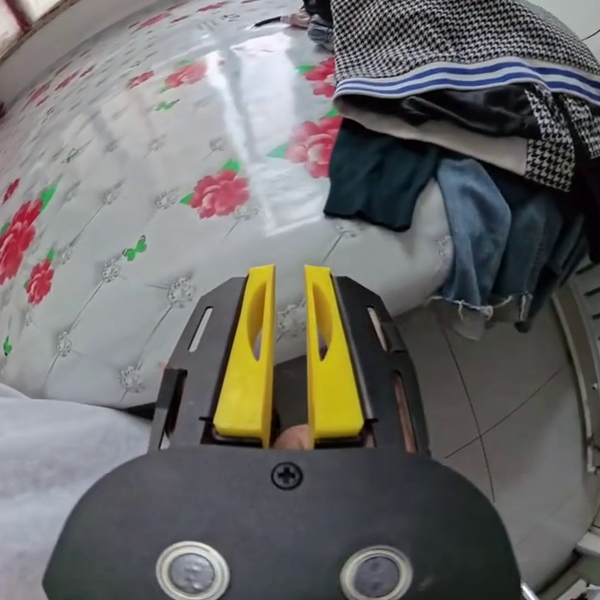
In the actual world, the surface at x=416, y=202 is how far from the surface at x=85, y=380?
25.8 cm.
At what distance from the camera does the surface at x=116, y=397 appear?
13.7 cm.
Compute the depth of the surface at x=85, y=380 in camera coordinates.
13.9 cm.
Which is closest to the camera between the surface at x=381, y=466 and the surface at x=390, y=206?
The surface at x=381, y=466.
